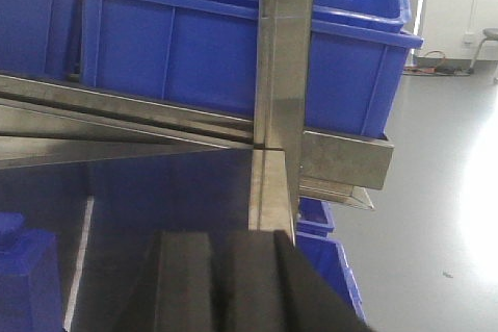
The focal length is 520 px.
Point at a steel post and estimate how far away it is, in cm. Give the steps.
Position in the image: (288, 19)
Edges: (258, 52), (308, 54)
Size in the image = sqrt((308 - 258)^2 + (54 - 52)^2) = 50 px
Actual size: about 6.3 cm
Distance = focal length * actual size / size in the image = 520 * 6.3 / 50 = 65.5 cm
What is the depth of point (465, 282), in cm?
183.0
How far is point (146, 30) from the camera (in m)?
0.73
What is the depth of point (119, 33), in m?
0.73
